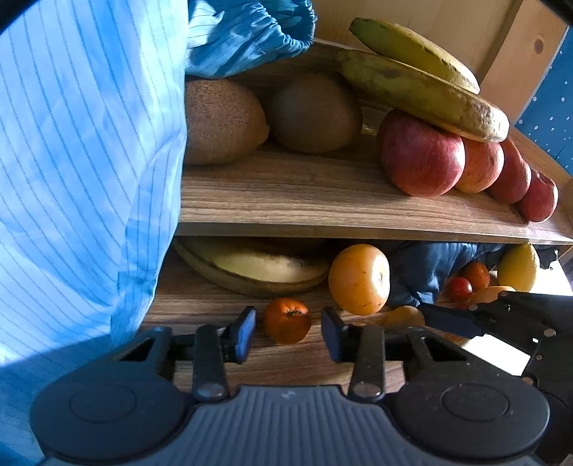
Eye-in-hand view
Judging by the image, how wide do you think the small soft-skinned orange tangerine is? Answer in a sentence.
The real width of the small soft-skinned orange tangerine is roughly 29 mm.
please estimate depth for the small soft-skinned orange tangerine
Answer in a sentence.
From the lens, the small soft-skinned orange tangerine is about 149 mm away.
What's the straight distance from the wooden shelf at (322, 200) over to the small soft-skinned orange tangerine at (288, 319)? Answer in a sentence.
Between the wooden shelf and the small soft-skinned orange tangerine, the distance is 71 mm.
